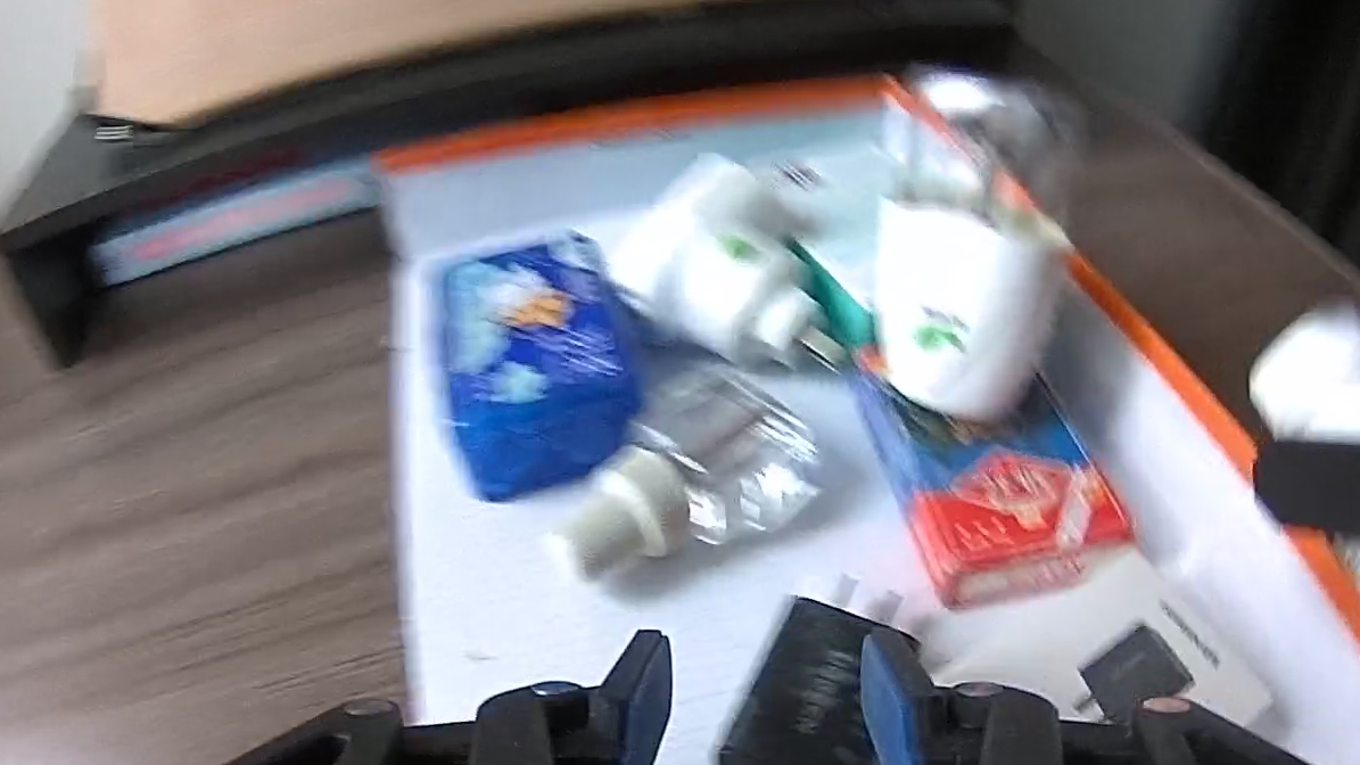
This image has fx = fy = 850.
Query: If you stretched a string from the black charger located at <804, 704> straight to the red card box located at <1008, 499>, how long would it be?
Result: ~8.6 cm.
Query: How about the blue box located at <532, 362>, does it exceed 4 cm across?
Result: Yes.
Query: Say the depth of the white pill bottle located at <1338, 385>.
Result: ~14.4 cm.
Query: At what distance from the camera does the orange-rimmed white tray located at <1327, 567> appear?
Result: ~19.5 cm.
